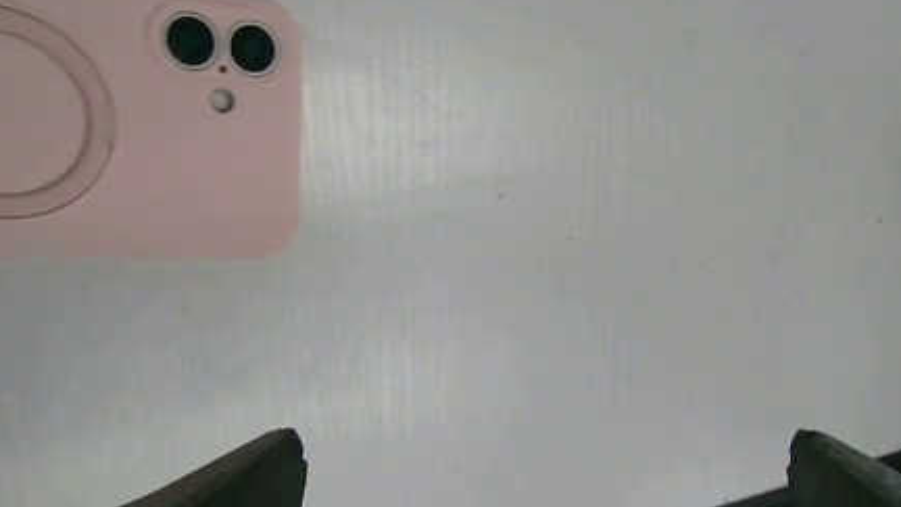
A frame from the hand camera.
(1) Side offset from my fingertips to the pink phone case at pixel column 51, row 130?
Solution: left by 14.1 cm
(2) Tell me the distance from the viewpoint to the pink phone case at pixel column 51, row 130.
Solution: approx. 23.0 cm
